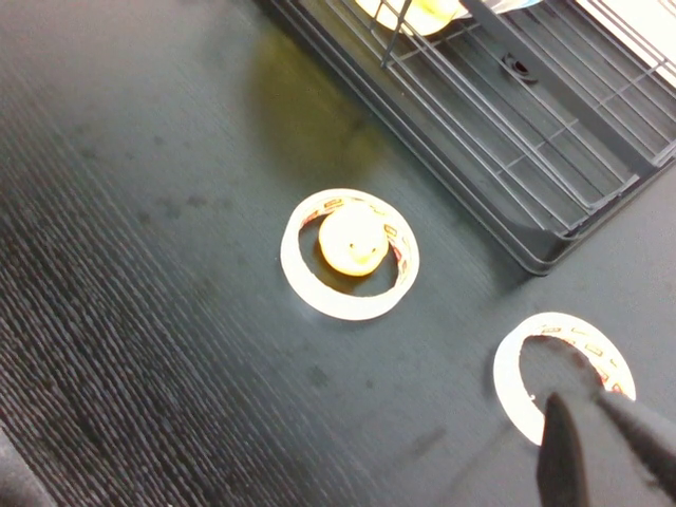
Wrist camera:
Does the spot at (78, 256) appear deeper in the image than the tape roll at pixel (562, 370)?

no

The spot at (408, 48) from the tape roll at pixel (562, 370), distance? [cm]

roughly 30.3cm

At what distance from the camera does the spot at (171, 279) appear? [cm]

roughly 40.6cm

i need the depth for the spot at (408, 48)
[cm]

roughly 56.6cm

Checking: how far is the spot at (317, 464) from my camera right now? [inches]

roughly 14.8in

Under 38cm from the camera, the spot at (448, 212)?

no

